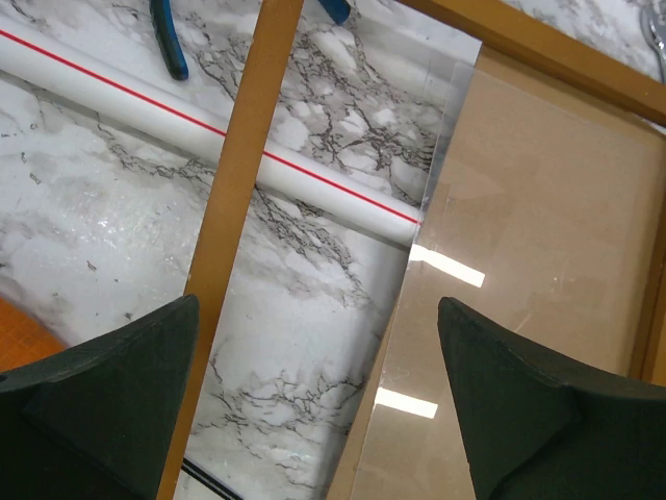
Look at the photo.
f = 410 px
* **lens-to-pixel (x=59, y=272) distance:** 215 millimetres.
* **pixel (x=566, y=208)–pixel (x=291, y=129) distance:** 197 millimetres.
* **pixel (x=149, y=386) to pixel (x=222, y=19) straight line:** 233 millimetres.
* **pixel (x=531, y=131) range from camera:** 275 millimetres.
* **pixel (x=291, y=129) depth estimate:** 261 millimetres.
